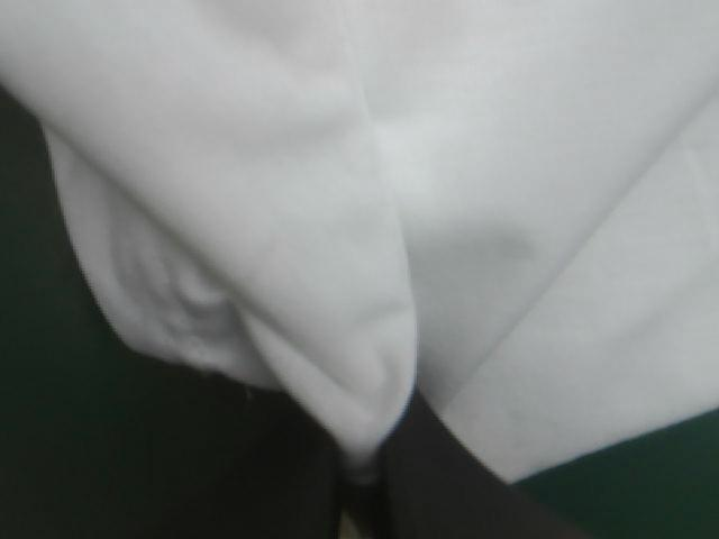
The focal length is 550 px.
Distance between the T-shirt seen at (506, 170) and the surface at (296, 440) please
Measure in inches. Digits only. 2.2
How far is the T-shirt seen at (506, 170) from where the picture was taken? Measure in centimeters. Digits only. 9.7
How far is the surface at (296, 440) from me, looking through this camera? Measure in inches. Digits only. 3.2
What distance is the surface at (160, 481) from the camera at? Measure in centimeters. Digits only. 12.7
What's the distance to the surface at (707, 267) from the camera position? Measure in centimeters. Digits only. 11.5
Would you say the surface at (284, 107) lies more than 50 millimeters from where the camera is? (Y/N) Y.
